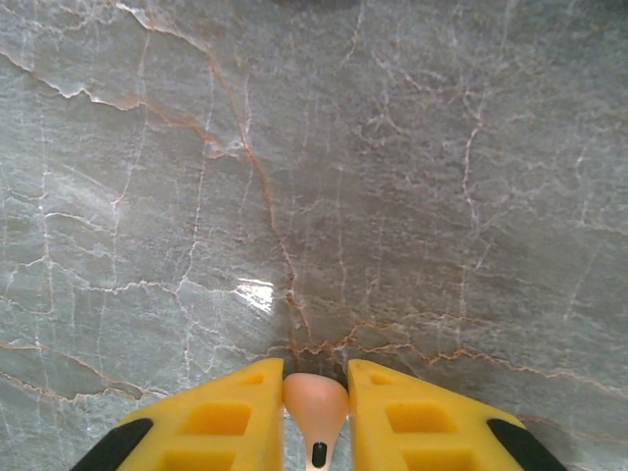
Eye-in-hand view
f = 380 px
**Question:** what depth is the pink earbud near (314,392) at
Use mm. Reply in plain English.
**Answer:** Seen from the camera, the pink earbud near (314,392) lies at a depth of 88 mm.

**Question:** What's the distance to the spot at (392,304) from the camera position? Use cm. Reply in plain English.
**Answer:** The spot at (392,304) lies at roughly 8.6 cm from the camera.

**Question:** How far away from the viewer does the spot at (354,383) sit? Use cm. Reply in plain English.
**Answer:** The camera is separated from the spot at (354,383) by 7.8 cm.

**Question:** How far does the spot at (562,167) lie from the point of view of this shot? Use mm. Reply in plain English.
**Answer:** Looking through the camera, the spot at (562,167) is about 71 mm away.

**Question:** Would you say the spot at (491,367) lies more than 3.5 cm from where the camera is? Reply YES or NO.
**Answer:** YES

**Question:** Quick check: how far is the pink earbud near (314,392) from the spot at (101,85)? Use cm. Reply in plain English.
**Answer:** A string stretched from the pink earbud near (314,392) to the spot at (101,85) would measure 8.7 cm.

